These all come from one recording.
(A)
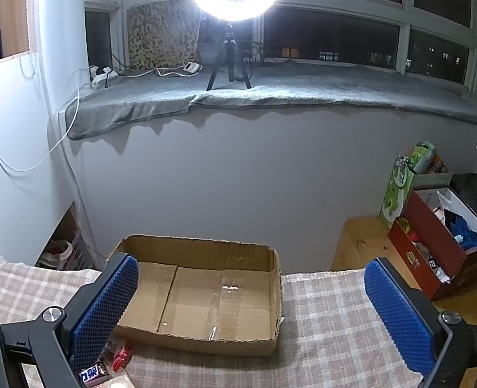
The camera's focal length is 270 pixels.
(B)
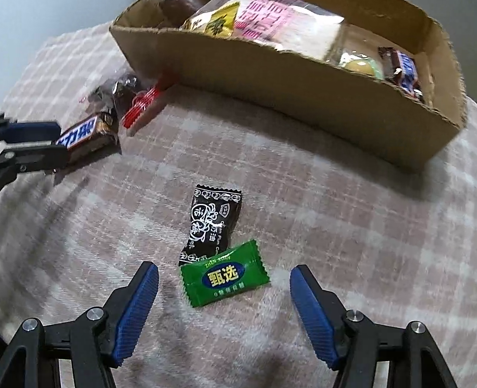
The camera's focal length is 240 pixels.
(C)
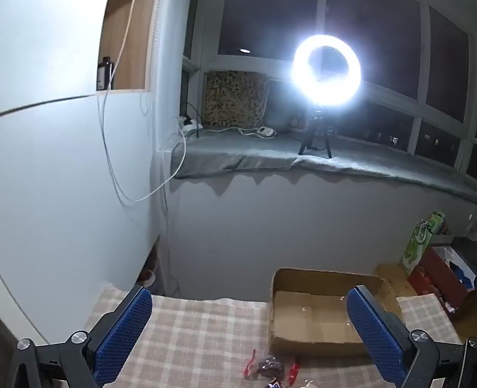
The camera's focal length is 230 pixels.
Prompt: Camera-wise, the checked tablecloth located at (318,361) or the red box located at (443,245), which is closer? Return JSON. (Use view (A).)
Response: {"result": "checked tablecloth"}

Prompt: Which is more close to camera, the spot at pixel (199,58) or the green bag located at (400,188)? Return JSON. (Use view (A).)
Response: {"result": "green bag located at (400,188)"}

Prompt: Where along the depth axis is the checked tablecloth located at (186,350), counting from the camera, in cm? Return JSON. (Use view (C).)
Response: {"result_cm": 31.6}

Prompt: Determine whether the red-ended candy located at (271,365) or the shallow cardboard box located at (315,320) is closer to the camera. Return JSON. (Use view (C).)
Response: {"result": "red-ended candy"}

